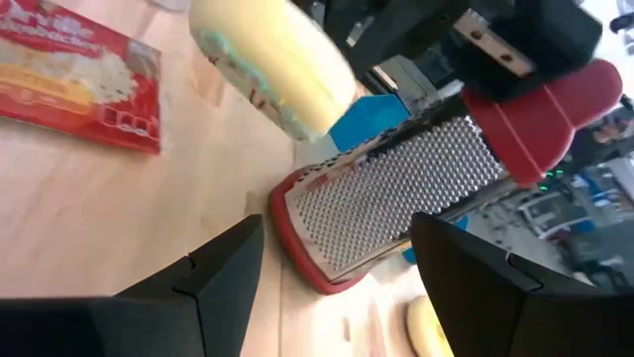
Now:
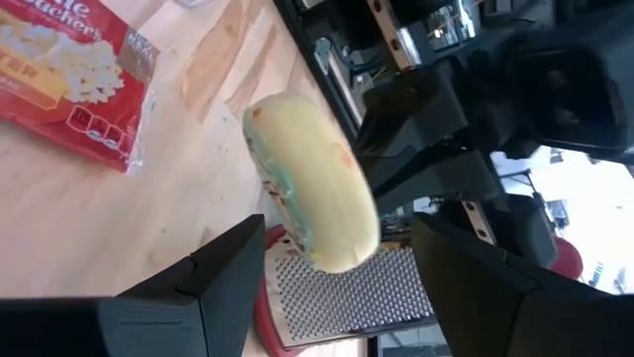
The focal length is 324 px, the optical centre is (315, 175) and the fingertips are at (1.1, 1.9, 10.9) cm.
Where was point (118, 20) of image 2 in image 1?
[118, 34]
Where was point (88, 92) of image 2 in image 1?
[110, 95]
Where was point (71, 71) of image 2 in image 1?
[92, 81]
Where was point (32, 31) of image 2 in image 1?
[52, 57]
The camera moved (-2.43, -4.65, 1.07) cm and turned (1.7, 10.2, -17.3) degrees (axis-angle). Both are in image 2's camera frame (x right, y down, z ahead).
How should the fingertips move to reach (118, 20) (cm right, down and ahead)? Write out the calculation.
Match in image 1: (118, 34)
Lens distortion: small
With the camera's turn undone = (118, 34) rotated by (-1.7, -10.2, 17.3) degrees = (92, -38)
Parallax in y = -38 − 20 = -58 px
Pixels from centre = -38 − 175 = -213 px
Depth = (focal length × move down − pixels from centre × move ahead) ÷ parallax = (324 × (-4.65) − (-213) × 1.07) ÷ (-58) = (-1506.6 − (-227.91)) ÷ (-58) = -1278.69 ÷ (-58) = 22.0 cm
Right of the camera ≈ -13.6 cm
Down from the camera ≈ -10.7 cm
Offset = (right, down, depth) − fingertips = (-13.6, -10.7, 22.0) − (1.1, 1.9, 10.9) = (-14.7, -12.6, 11.1) cm
Between the fingers? no
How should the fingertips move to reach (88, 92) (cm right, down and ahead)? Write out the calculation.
Match in image 1: (110, 95)
Lens distortion: small
With the camera's turn undone = (110, 95) rotated by (-1.7, -10.2, 17.3) degrees = (60, 21)
Parallax in y = 21 − 92 = -71 px
Pixels from centre = 21 − 175 = -154 px
Depth = (focal length × move down − pixels from centre × move ahead) ÷ parallax = (324 × (-4.65) − (-154) × 1.07) ÷ (-71) = (-1506.6 − (-164.78)) ÷ (-71) = -1341.82 ÷ (-71) = 18.9 cm
Right of the camera ≈ -13.4 cm
Down from the camera ≈ -4.9 cm
Offset = (right, down, depth) − fingertips = (-13.4, -4.9, 18.9) − (1.1, 1.9, 10.9) = (-14.5, -6.8, 8.0) cm
Between the fingers? no
